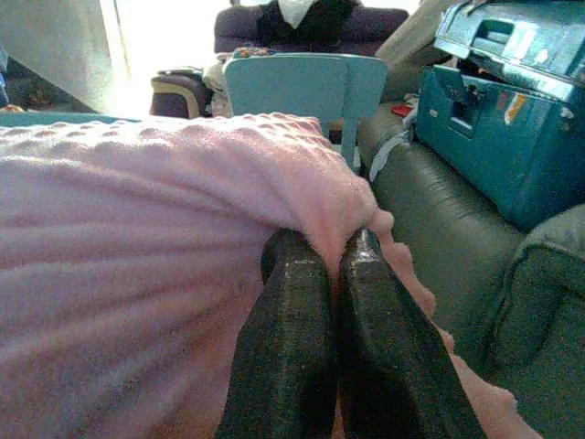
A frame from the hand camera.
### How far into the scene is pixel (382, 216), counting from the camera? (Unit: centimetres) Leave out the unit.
11.4

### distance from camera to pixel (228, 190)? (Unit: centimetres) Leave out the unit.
9.9

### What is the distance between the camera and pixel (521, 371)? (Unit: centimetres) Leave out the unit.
50.2

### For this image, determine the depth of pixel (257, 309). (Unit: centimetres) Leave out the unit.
6.8

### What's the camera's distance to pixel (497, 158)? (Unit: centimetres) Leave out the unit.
60.7

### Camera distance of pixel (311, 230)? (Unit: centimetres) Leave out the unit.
8.8

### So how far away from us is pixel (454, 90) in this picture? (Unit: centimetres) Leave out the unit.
78.2

